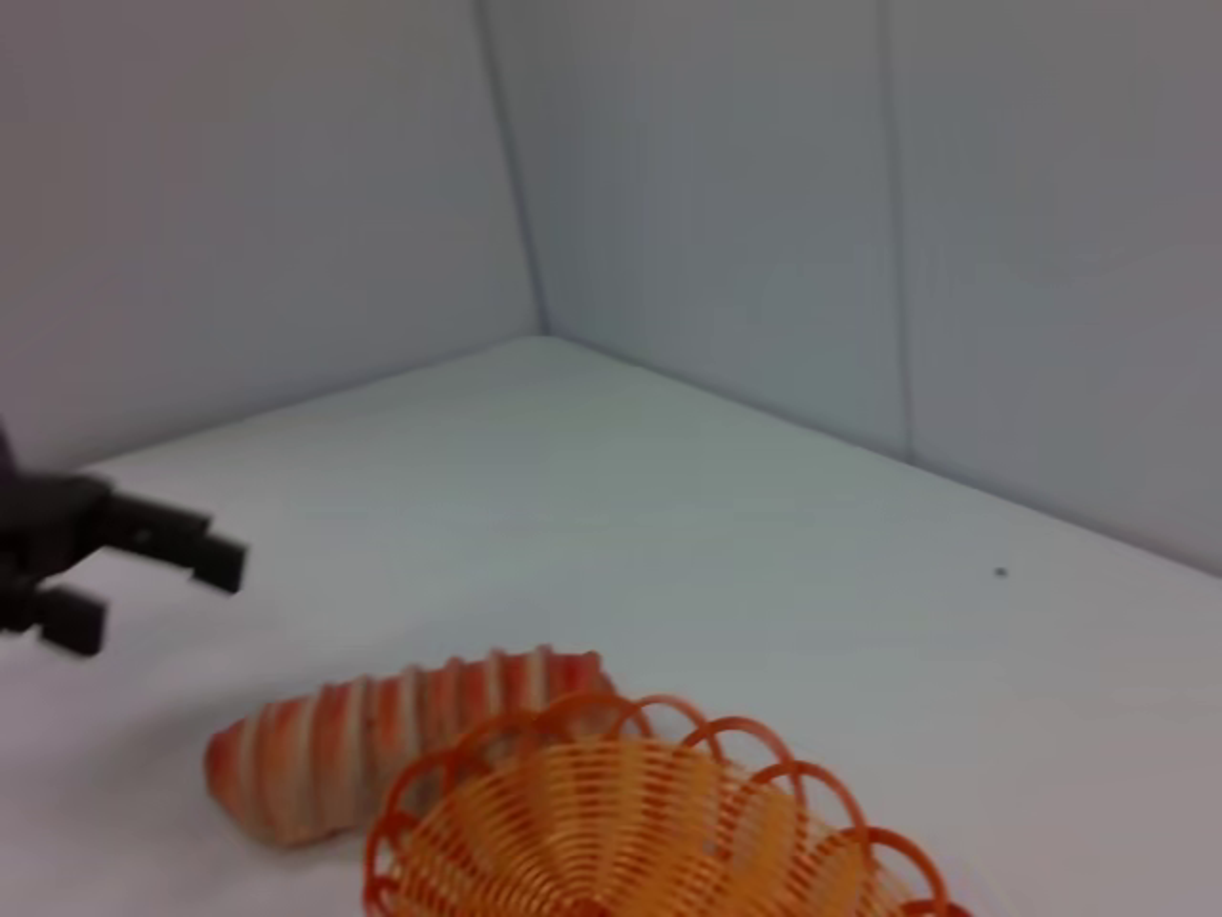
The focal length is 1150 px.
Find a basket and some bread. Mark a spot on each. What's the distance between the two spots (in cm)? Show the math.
Basket: at (631, 841), depth: about 36.0 cm
Bread: at (384, 734), depth: about 39.8 cm
Gap across the image: about 8.8 cm
Depth gap = 39.8 - 36.0 = 3.8 cm
Straight-line distance = sqrt(gap across the image^2 + depth gap^2) = sqrt(8.8^2 + 3.8^2) = 9.6 cm
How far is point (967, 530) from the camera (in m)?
0.549
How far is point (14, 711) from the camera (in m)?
0.513
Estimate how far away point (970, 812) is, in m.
0.373
